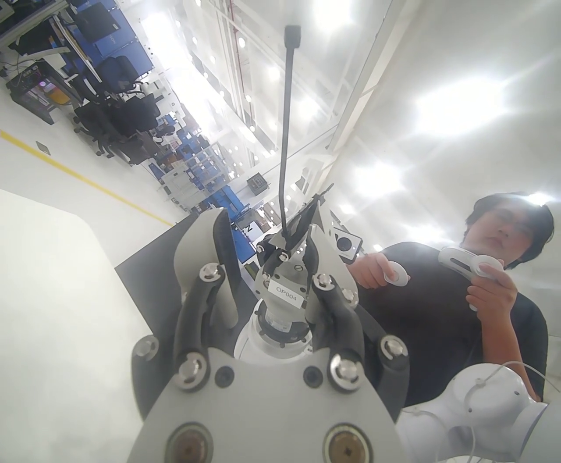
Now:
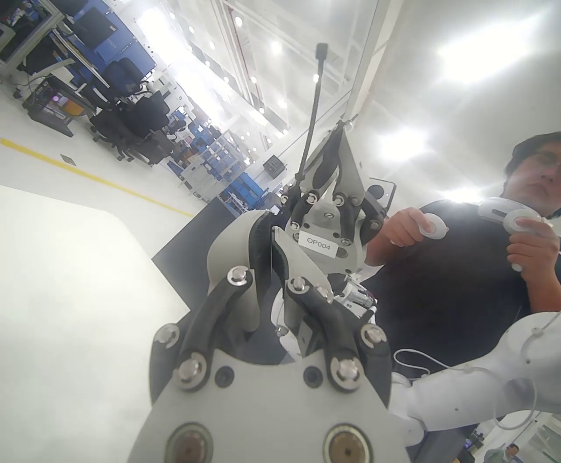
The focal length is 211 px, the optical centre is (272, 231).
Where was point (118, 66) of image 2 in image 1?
[114, 62]
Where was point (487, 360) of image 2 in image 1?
[434, 405]
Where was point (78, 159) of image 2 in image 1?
[53, 149]
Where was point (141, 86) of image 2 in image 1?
[135, 85]
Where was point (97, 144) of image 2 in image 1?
[77, 136]
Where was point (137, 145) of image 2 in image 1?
[120, 143]
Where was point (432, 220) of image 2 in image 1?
[396, 269]
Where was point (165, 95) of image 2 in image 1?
[158, 99]
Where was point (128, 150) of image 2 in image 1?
[109, 146]
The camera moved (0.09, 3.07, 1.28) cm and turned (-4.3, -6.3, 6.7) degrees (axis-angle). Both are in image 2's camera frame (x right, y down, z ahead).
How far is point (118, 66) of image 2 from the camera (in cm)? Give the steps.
Match in image 1: (114, 62)
Lens distortion: too large to triangulate
Depth by eye ~ 278.8 cm
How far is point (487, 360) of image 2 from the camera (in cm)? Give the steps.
Match in image 1: (434, 405)
Lens distortion: too large to triangulate
Depth by eye ~ 30.6 cm
